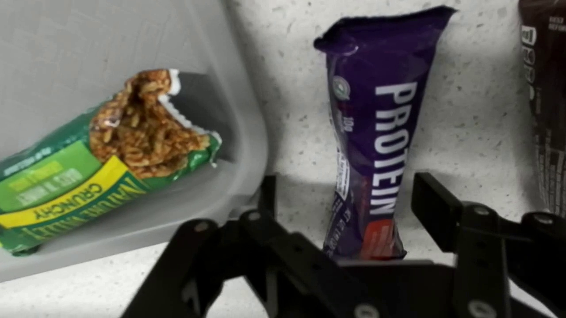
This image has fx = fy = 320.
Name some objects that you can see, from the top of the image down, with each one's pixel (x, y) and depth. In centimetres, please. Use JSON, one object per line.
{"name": "purple protein bar", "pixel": [378, 68], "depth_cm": 11.1}
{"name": "gray plastic bin", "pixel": [222, 99], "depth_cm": 13.2}

